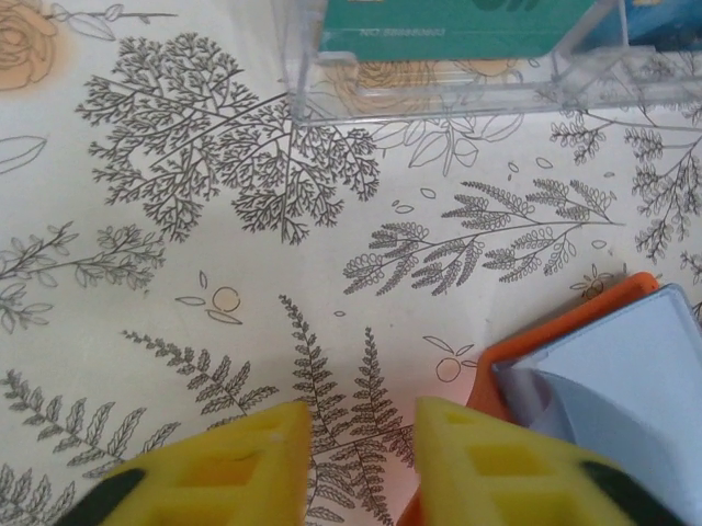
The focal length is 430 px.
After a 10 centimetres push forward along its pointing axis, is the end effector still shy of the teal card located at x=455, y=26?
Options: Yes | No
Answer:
No
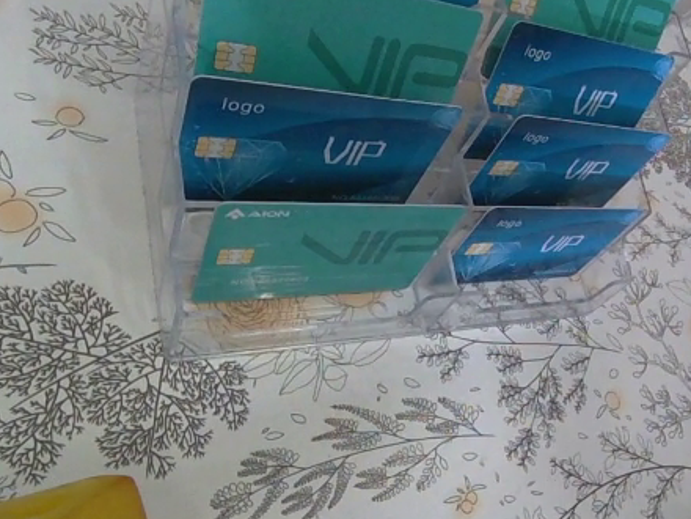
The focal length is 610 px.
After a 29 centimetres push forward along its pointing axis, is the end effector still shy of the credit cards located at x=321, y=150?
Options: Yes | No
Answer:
No
